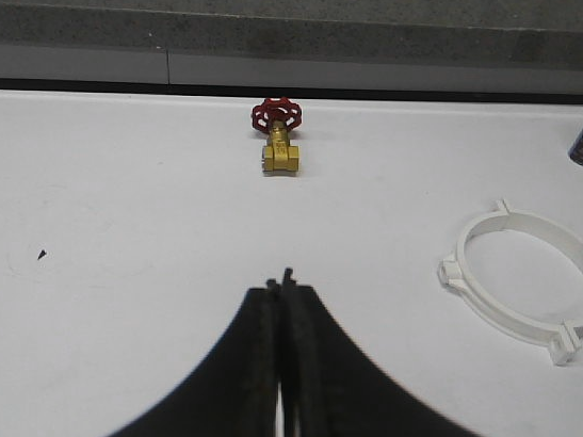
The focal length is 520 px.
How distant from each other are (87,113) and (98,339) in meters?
0.276

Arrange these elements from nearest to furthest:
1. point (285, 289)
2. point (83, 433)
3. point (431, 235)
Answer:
point (285, 289) < point (83, 433) < point (431, 235)

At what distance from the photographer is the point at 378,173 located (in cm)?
52.2

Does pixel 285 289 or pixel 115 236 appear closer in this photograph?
pixel 285 289

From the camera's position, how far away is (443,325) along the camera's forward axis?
1.326 feet

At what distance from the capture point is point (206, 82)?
585 millimetres

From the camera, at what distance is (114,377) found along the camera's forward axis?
1.146 feet

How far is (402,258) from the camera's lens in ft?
1.467

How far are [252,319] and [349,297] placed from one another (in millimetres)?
313

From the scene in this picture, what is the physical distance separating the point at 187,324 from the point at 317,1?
0.372 m

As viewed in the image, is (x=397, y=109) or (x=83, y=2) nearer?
(x=83, y=2)

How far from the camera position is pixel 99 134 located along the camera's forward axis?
52.3 cm

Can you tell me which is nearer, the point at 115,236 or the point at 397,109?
the point at 115,236

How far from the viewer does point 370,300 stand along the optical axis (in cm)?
41.4

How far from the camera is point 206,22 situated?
523mm

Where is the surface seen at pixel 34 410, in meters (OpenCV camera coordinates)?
(-0.161, 0.120, 0.330)

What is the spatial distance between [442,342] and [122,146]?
0.346 m

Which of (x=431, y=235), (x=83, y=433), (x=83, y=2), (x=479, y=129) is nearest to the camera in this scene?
(x=83, y=433)

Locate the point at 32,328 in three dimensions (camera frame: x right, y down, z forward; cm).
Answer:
(-18.2, 7.7, 36.8)

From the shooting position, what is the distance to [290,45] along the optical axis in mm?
552

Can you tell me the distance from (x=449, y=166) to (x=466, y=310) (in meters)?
0.177

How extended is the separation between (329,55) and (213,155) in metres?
0.172

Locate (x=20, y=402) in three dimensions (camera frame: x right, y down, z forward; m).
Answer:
(-0.171, 0.116, 0.332)
